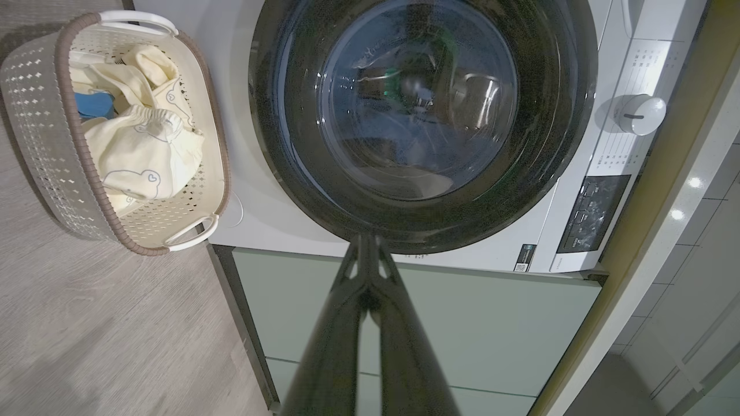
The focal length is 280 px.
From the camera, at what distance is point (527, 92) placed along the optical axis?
0.394m

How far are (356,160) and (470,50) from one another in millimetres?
244

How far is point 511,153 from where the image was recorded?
42.2 cm

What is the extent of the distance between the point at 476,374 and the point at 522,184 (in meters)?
0.523

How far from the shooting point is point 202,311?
0.677 meters

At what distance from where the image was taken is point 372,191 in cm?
49.3

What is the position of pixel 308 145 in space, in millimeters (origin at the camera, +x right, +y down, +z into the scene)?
(-97, -93, 456)

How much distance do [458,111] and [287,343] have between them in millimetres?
731

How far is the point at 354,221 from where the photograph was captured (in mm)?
499

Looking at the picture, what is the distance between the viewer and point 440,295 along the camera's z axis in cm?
58.6

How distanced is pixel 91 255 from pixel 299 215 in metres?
0.329

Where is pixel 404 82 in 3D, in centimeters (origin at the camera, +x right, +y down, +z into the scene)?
(5.7, -19.0, 44.0)

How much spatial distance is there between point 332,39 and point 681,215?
61.8 centimetres

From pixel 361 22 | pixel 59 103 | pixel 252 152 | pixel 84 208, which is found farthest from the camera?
pixel 252 152

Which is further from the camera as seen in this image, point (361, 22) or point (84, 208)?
point (361, 22)

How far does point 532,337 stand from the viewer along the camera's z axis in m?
0.591

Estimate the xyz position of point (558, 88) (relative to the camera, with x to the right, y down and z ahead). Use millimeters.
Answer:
(250, -152, 363)

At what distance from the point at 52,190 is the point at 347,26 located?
437 mm

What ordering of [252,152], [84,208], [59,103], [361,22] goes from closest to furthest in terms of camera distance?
1. [59,103]
2. [84,208]
3. [361,22]
4. [252,152]

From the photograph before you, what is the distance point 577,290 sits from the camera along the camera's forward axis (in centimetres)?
51.6

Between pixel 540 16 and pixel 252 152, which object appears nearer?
pixel 540 16

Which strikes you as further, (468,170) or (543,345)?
(543,345)

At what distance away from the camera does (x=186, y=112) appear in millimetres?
458
